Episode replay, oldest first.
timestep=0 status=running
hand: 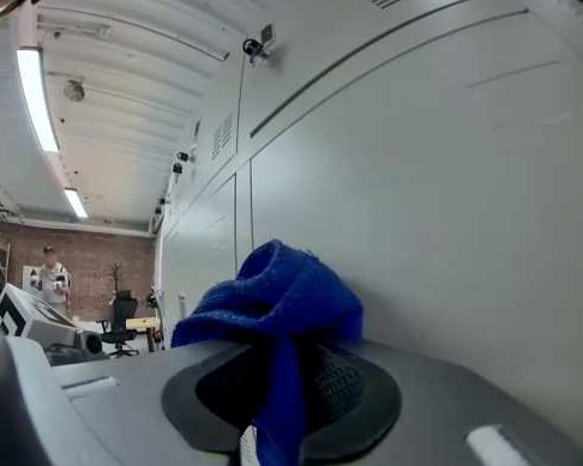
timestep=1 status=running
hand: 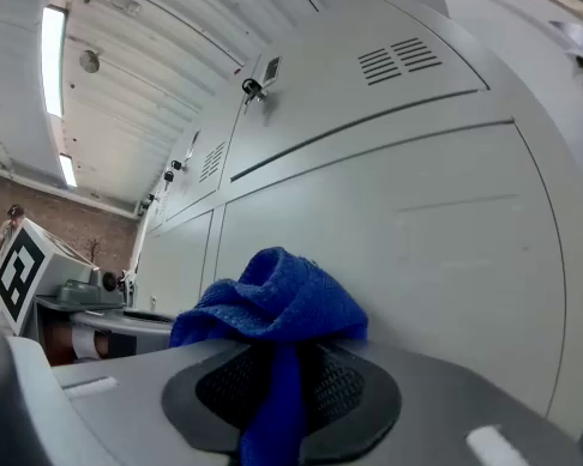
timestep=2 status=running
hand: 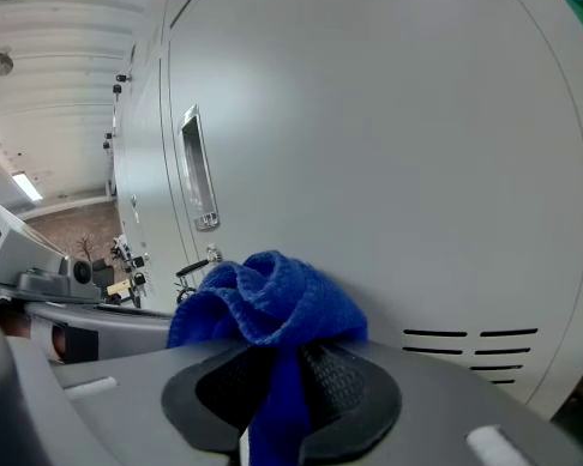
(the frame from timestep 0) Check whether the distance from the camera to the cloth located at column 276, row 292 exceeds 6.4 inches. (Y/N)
N.
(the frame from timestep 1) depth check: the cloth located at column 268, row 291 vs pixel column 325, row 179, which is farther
Pixel column 325, row 179.
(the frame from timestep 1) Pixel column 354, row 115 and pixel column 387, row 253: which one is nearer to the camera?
Pixel column 387, row 253.
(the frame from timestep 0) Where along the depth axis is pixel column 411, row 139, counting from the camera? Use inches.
Around 3.0 inches.
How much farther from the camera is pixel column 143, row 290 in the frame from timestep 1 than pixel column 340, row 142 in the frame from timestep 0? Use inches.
11.9 inches.
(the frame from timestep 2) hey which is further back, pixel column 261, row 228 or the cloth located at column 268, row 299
Pixel column 261, row 228.
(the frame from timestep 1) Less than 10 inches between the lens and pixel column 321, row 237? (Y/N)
Y.
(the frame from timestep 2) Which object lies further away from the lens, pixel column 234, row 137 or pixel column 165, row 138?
Pixel column 165, row 138.
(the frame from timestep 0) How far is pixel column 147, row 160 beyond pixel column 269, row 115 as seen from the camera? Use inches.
Around 71.1 inches.
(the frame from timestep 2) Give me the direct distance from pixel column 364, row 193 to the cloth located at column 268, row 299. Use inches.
Around 2.3 inches.
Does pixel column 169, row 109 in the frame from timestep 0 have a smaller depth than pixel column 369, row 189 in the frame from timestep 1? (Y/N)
N.
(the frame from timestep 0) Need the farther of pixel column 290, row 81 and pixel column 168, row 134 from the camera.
Pixel column 168, row 134.
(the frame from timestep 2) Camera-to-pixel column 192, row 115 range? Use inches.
Around 5.0 inches.
